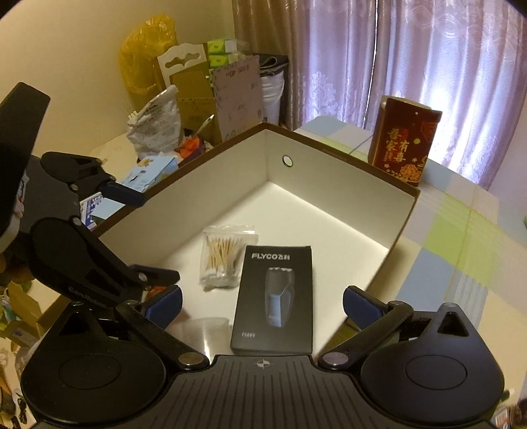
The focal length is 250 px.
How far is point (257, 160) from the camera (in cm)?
37.6
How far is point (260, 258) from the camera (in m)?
0.277
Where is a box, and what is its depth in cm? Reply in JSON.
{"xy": [273, 319], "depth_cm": 22.9}
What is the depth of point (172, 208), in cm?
29.2
